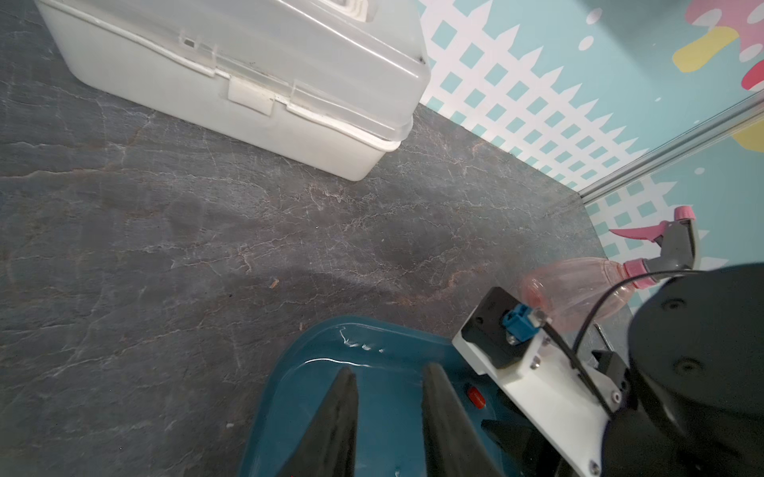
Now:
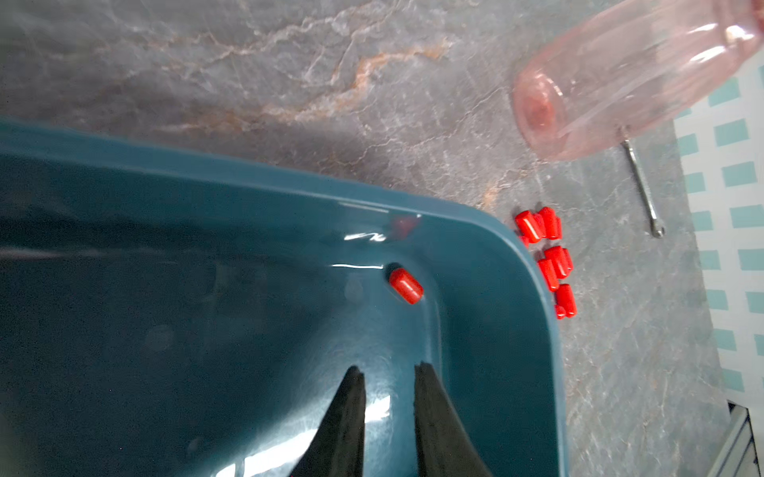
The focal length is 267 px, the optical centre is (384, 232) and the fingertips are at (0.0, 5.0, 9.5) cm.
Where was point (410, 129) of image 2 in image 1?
[471, 307]
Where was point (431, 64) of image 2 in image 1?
[478, 274]
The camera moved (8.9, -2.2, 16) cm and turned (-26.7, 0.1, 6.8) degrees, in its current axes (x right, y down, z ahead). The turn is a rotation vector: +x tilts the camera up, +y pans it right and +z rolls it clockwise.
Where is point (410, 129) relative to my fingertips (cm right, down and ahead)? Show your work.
In image 1: (471, 307)
Lens distortion: small
With the camera's turn undone = (471, 307) rotated by (26.7, -0.1, -6.8) degrees = (470, 170)
Disparity in x = 470 − 410 = 60 px
Pixels from centre = 470 − 384 = 86 px
Depth = (focal length × move right − pixels from centre × move ahead) ÷ disparity = (267 × 8.9 − 86 × 16) ÷ 60 = (2376.3 − 1376) ÷ 60 = 1000.3 ÷ 60 = 16.7 cm
Right of the camera ≈ 1.6 cm
Down from the camera ≈ -6.0 cm
From the fingertips = (right, down, depth) − fingertips = (1.6, -6.0, 16.7) − (0.0, 5.0, 9.5) = (1.6, -11.0, 7.2) cm
Between the fingers? no
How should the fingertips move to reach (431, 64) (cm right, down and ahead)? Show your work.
In image 1: (478, 274)
Lens distortion: small, but non-square pixels can throw off triangulation
Estimated depth ≈ 17.5 cm
Right of the camera ≈ 3.1 cm
Down from the camera ≈ -10.3 cm
From the fingertips = (right, down, depth) − fingertips = (3.1, -10.3, 17.5) − (0.0, 5.0, 9.5) = (3.1, -15.3, 8.0) cm
Between the fingers? no
